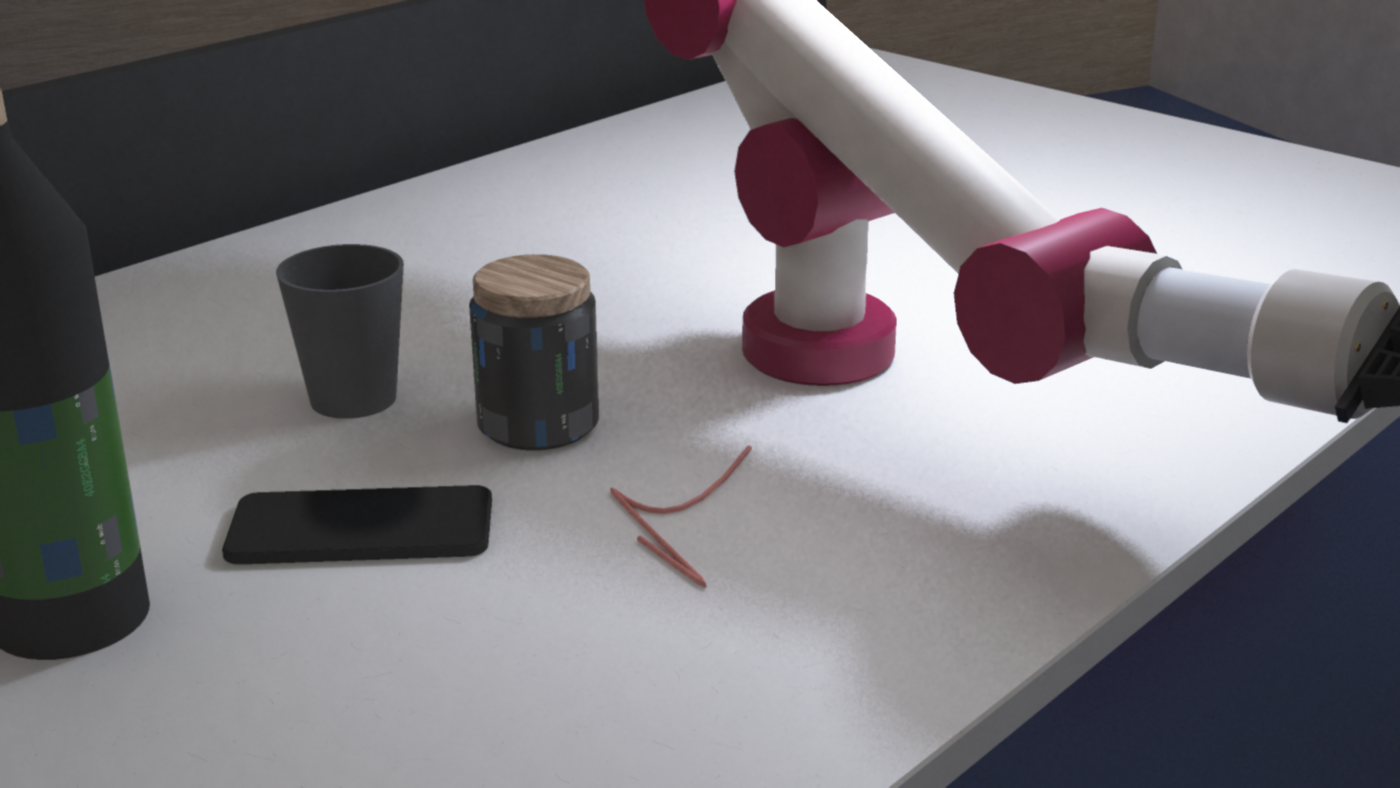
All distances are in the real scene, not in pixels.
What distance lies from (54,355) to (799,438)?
0.506 metres

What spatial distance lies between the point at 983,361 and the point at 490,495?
324 mm

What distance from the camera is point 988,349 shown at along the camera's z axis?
3.495 feet

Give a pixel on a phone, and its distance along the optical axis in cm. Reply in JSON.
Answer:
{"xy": [359, 525], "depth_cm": 107.0}

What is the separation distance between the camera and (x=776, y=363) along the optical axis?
1.264 m

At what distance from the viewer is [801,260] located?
4.093 feet

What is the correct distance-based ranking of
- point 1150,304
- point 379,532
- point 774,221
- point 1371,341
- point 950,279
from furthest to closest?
point 950,279 > point 774,221 > point 379,532 > point 1150,304 > point 1371,341

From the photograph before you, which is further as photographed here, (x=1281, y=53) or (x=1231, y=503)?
(x=1281, y=53)

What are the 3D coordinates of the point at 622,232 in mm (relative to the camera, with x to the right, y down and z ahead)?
(-70, -145, 1545)

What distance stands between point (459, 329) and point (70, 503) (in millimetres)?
471

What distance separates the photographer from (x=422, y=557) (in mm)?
1049

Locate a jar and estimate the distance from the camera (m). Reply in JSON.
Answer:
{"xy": [534, 351], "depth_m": 1.135}

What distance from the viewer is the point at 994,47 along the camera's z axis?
4801 mm

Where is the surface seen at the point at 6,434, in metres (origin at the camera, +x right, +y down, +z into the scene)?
(-0.360, 0.021, 0.893)

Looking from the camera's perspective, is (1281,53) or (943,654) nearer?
(943,654)

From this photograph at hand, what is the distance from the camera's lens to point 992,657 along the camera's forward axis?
95.7 centimetres

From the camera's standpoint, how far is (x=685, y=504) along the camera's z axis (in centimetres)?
110.2

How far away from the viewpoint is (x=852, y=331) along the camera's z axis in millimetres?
1267

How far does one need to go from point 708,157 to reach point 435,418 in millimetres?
606
